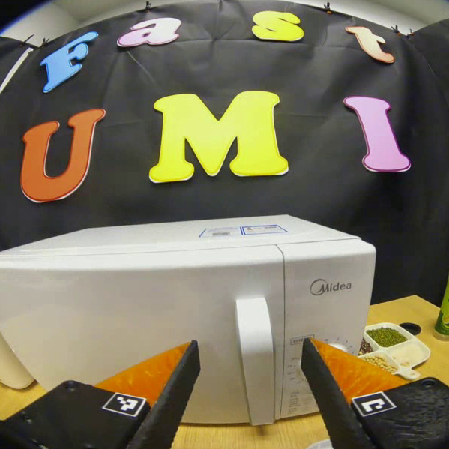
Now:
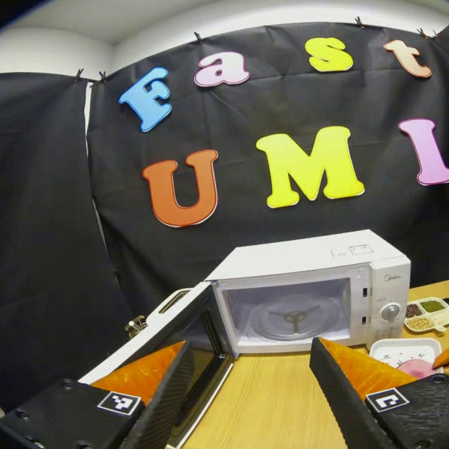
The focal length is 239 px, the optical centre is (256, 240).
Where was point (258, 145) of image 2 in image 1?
[157, 104]
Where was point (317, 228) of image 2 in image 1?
[217, 213]
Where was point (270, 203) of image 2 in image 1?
[154, 176]
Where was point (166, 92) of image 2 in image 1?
[84, 53]
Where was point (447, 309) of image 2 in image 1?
[411, 341]
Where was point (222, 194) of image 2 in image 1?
[96, 161]
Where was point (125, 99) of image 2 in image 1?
[46, 61]
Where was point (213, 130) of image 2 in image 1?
[111, 88]
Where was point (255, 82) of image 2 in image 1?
[180, 43]
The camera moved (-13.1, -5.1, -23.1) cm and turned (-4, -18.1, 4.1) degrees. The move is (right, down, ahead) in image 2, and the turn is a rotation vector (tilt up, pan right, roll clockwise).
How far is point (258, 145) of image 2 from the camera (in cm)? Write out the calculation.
Match in image 1: (157, 104)
Lens distortion: too large to triangulate
Depth by eye ≈ 74.3 cm
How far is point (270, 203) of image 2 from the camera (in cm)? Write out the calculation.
Match in image 1: (154, 176)
Lens distortion: too large to triangulate
Depth by eye ≈ 76.4 cm
